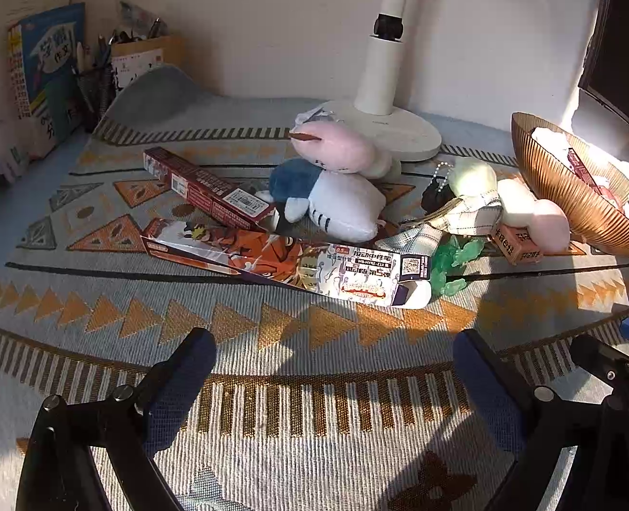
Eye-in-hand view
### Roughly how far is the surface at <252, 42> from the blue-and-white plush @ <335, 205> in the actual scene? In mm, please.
316 mm.

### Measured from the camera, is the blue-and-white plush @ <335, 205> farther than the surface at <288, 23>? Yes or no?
No.

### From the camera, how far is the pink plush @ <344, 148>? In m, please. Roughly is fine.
0.16 m.

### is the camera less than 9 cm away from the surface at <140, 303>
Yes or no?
No.

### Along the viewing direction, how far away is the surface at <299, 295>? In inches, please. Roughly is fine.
7 in.

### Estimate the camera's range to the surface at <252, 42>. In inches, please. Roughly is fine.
13 in.

